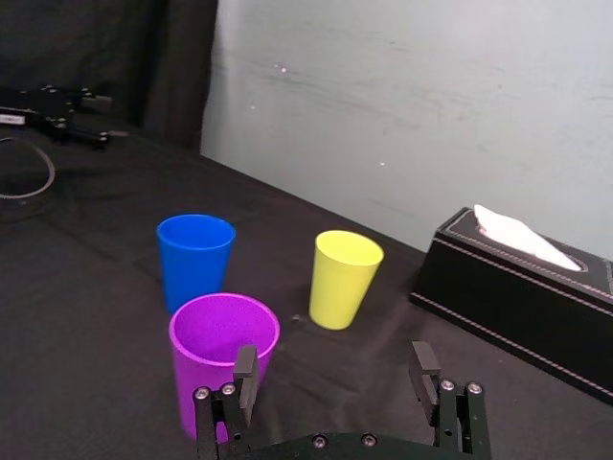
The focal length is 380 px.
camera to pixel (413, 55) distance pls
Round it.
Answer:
It's about 75 centimetres away.
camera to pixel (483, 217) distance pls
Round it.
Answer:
It's about 43 centimetres away.
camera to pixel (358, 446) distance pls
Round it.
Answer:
It's about 12 centimetres away.
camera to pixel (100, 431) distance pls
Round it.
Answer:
It's about 23 centimetres away.
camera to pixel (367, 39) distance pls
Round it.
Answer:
It's about 79 centimetres away.
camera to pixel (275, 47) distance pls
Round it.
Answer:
It's about 92 centimetres away.
